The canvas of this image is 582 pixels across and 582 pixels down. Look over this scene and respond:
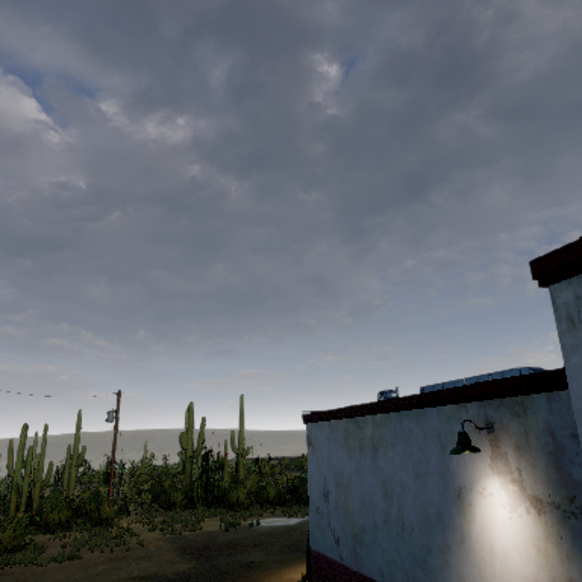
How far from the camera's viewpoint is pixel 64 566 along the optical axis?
70.1ft

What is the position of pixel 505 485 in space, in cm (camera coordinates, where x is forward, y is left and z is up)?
(662, -304, -273)

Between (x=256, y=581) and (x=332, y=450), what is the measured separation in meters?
4.88

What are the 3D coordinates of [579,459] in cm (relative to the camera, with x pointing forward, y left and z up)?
(546, -344, -201)

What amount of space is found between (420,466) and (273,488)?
2839 centimetres

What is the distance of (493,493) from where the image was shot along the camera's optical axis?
22.5ft

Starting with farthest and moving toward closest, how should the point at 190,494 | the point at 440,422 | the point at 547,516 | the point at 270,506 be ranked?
1. the point at 190,494
2. the point at 270,506
3. the point at 440,422
4. the point at 547,516

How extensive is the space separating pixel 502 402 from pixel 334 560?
7.37 meters

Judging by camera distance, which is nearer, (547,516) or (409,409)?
(547,516)

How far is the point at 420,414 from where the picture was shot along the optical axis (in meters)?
8.74

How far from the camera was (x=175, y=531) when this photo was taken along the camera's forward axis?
26929 mm

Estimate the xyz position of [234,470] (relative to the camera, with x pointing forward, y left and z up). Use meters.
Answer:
(71.58, 7.27, -25.04)

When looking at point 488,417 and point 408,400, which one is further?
point 408,400

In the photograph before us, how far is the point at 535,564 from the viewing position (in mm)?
6053

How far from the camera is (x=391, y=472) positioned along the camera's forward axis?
9614mm

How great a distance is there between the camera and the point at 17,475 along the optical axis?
43.0 m

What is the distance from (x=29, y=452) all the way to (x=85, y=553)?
2160 cm

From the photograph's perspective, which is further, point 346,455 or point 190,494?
point 190,494

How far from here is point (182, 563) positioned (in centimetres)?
1871

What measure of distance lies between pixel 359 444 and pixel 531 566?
16.8ft

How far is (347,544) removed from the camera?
37.1 feet

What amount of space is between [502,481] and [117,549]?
891 inches

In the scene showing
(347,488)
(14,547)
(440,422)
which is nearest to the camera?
(440,422)
